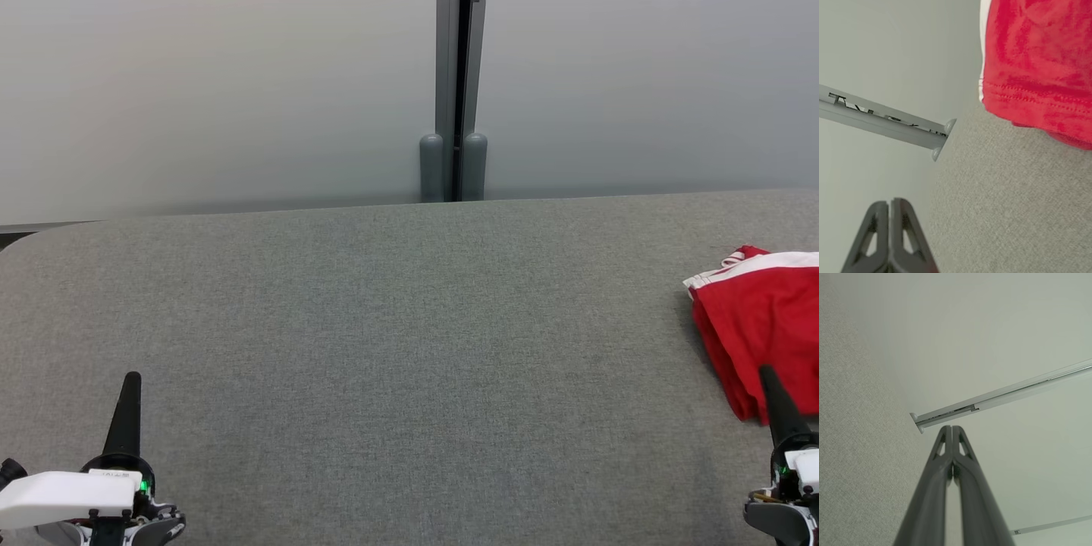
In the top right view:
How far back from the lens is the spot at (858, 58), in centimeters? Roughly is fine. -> 66 centimetres
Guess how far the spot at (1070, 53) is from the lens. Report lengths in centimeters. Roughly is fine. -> 18 centimetres
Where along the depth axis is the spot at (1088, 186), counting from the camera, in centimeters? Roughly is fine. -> 21 centimetres
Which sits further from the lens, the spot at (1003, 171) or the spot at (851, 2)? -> the spot at (851, 2)
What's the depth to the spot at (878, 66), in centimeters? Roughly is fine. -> 68 centimetres
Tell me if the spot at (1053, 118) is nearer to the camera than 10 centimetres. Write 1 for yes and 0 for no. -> 0
